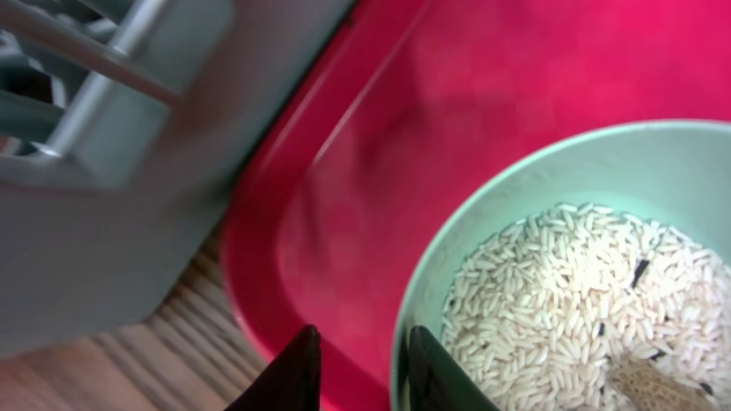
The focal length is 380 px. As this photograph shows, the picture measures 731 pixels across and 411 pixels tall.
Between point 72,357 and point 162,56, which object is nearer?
point 162,56

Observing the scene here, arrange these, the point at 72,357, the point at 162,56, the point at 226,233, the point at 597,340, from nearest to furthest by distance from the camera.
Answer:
1. the point at 162,56
2. the point at 597,340
3. the point at 226,233
4. the point at 72,357

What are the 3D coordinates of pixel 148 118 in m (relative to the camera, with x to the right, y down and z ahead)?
(-0.058, -0.023, 0.099)

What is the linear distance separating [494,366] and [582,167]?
68 mm

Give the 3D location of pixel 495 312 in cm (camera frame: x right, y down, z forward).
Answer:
(4.3, 3.5, 12.3)

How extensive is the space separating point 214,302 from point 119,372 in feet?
0.18

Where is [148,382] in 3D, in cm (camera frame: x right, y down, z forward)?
(-9.2, 7.5, 15.8)

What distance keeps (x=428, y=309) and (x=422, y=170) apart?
0.05m

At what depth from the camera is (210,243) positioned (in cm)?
15.7

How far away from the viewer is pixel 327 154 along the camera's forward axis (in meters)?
0.15

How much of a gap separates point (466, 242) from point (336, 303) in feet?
0.19

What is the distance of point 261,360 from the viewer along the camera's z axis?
5.91 inches

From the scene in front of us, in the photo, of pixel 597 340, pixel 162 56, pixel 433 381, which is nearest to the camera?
pixel 433 381

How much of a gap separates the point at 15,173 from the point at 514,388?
14.6 cm

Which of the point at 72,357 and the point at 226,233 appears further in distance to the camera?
the point at 72,357

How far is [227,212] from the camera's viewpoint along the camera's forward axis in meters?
0.14

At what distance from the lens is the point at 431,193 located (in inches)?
5.56

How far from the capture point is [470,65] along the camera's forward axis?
141 mm

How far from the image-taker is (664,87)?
0.424 feet

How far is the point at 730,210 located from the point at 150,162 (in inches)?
6.26

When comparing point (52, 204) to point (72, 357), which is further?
point (72, 357)

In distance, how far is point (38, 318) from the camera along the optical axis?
0.11 metres

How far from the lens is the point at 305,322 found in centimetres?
14.6
